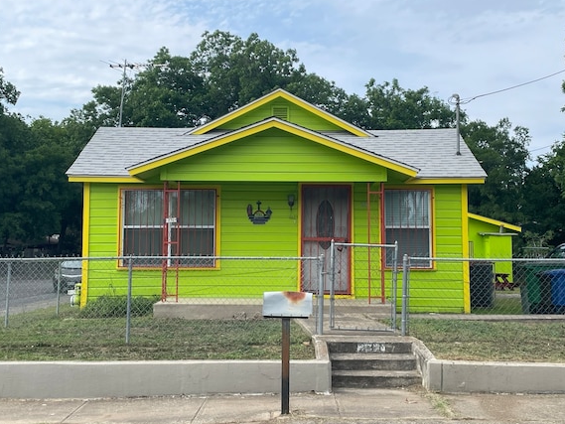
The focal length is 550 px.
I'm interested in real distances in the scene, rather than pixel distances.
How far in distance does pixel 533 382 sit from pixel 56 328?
6.61 metres

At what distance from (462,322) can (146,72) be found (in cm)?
3653

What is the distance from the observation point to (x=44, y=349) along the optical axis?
23.0 ft

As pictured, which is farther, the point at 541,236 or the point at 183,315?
the point at 541,236

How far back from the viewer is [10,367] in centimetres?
609

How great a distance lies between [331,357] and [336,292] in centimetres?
421

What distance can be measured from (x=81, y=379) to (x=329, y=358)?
2.77 metres

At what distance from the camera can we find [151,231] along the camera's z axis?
1112 centimetres

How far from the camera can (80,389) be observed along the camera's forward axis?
606 cm

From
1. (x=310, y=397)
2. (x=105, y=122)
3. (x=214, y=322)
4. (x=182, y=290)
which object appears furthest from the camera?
(x=105, y=122)

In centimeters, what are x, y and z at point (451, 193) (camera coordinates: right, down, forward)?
(338, -38, 1106)

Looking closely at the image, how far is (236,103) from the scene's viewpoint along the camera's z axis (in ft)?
135

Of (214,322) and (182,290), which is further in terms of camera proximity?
(182,290)

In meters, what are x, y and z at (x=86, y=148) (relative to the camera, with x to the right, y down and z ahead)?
(-4.25, -1.38, 11.98)

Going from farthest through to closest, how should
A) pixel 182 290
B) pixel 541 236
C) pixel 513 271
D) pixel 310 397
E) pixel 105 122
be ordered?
1. pixel 105 122
2. pixel 541 236
3. pixel 513 271
4. pixel 182 290
5. pixel 310 397

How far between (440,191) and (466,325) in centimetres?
329

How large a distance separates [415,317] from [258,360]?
439 centimetres

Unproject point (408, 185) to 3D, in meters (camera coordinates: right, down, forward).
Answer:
(2.52, -0.54, 11.05)

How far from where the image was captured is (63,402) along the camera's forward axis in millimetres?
5950

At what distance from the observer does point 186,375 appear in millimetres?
6111

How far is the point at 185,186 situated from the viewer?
11053 mm

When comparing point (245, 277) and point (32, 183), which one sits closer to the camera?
point (245, 277)

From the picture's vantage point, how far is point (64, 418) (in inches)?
212
